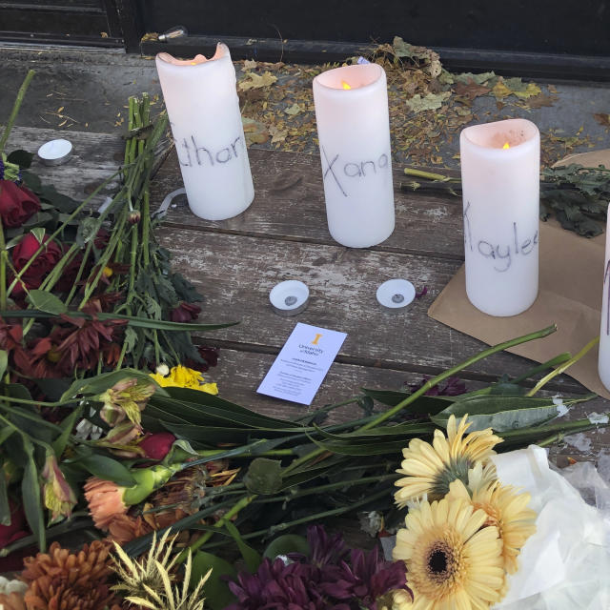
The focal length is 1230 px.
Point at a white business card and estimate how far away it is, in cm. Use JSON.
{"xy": [302, 364], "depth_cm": 112.8}
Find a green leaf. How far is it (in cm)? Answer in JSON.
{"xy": [500, 412], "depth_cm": 95.9}
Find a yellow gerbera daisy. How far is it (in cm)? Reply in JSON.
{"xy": [442, 461], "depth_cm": 85.9}
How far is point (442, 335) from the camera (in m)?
1.16
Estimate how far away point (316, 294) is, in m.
1.21
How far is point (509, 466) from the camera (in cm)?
89.2
